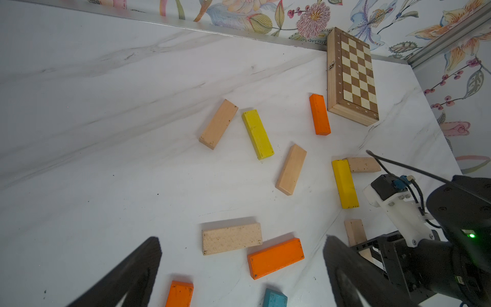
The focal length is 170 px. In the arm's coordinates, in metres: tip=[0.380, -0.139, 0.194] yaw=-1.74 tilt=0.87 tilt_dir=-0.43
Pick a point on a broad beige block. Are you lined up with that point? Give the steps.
Broad beige block: at (227, 239)
Where the gripper would land if lowered straight down: (209, 230)
Offset right in the image ≈ 0.026 m
Offset up in the image ≈ -0.011 m
Image right, in the arm's axes = (cos(yaw), sin(yaw)) = (cos(-1.74), sin(-1.74)) = (-0.168, -0.986)
Image up, in the arm's axes = (-sin(yaw), cos(yaw)) = (0.986, -0.168)
Move = offset right × image right + offset up × image up = 0.026 × (-0.168, -0.986) + (-0.011) × (0.986, -0.168) = (-0.015, -0.024) m
New position = tip + move = (0.380, -0.139) + (-0.015, -0.024) = (0.365, -0.163) m
Distance to move = √((-0.015)² + (-0.024)²) = 0.028 m
Lined up (within 0.02 m)? 0.028 ≥ 0.02, so no
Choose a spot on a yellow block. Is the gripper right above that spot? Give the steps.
Yellow block: at (254, 127)
Where the gripper would land if lowered straight down: (209, 230)
Offset right in the image ≈ 0.071 m
Offset up in the image ≈ 0.162 m
Image right, in the arm's axes = (cos(yaw), sin(yaw)) = (cos(-1.74), sin(-1.74)) = (-0.168, -0.986)
Image up, in the arm's axes = (-sin(yaw), cos(yaw)) = (0.986, -0.168)
Move = offset right × image right + offset up × image up = 0.071 × (-0.168, -0.986) + 0.162 × (0.986, -0.168) = (0.148, -0.097) m
New position = tip + move = (0.380, -0.139) + (0.148, -0.097) = (0.528, -0.236) m
Distance to move = √(0.148² + (-0.097)²) = 0.177 m
Lined up (within 0.02 m)? 0.177 ≥ 0.02, so no
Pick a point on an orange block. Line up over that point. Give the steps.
Orange block: at (278, 256)
Where the gripper would land if lowered straight down: (209, 230)
Offset right in the image ≈ 0.106 m
Offset up in the image ≈ -0.036 m
Image right, in the arm's axes = (cos(yaw), sin(yaw)) = (cos(-1.74), sin(-1.74)) = (-0.168, -0.986)
Image up, in the arm's axes = (-sin(yaw), cos(yaw)) = (0.986, -0.168)
Move = offset right × image right + offset up × image up = 0.106 × (-0.168, -0.986) + (-0.036) × (0.986, -0.168) = (-0.053, -0.098) m
New position = tip + move = (0.380, -0.139) + (-0.053, -0.098) = (0.327, -0.237) m
Distance to move = √((-0.053)² + (-0.098)²) = 0.111 m
Lined up to begin with (within 0.02 m)? 0.111 ≥ 0.02, so no
